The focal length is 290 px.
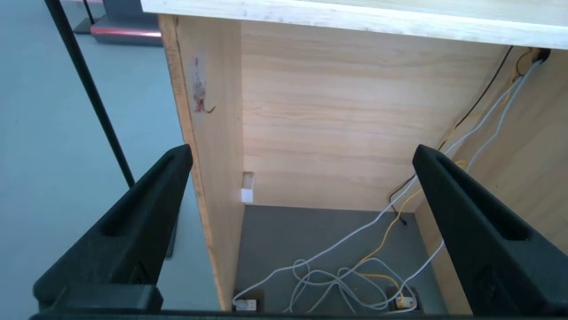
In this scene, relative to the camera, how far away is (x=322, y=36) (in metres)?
0.740

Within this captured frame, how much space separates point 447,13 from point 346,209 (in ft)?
3.479

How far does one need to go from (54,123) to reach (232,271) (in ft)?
4.102

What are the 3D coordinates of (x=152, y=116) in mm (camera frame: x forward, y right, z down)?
(1620, -704, -276)

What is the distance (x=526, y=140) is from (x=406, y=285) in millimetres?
601

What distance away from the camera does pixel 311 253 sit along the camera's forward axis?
1.108m

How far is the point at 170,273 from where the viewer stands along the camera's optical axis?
1057mm

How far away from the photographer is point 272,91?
2.768ft

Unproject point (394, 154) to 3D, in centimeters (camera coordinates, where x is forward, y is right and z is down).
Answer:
(103.2, 37.9, -4.5)

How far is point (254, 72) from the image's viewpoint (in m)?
0.800

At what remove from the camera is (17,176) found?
1.277 metres

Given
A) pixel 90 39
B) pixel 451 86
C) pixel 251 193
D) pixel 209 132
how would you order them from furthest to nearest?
pixel 90 39, pixel 251 193, pixel 451 86, pixel 209 132

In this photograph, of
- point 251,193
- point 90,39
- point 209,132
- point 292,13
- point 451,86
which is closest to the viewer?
point 292,13

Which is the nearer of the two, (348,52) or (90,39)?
(348,52)

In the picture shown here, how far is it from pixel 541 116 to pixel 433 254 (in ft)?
1.937

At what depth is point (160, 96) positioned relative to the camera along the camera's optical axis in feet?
5.643

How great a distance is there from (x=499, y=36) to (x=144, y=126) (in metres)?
1.605

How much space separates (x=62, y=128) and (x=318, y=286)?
4.584 feet

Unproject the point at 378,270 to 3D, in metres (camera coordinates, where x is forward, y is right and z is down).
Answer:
(1.093, 0.343, 0.372)

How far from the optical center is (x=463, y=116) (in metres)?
0.921

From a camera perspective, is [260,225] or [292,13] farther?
[260,225]

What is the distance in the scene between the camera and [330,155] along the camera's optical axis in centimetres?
102.8

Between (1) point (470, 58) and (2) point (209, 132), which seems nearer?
(2) point (209, 132)
